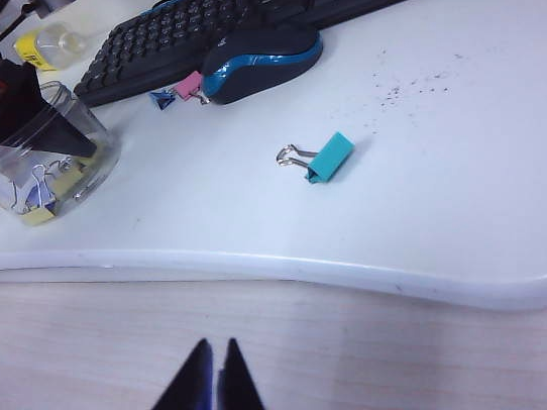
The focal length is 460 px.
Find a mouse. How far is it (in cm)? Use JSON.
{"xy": [252, 61], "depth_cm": 32.6}
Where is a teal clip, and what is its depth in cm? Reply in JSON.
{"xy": [326, 162], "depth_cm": 23.1}
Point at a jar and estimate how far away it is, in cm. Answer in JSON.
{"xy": [37, 185], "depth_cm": 34.1}
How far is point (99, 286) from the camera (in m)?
0.363
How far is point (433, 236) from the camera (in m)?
0.183
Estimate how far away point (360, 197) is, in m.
0.217
